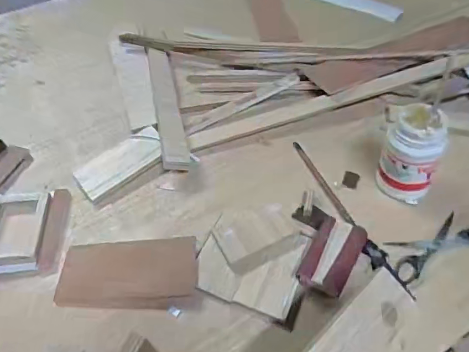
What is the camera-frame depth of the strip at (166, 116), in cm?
72.1
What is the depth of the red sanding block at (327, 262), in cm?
50.5
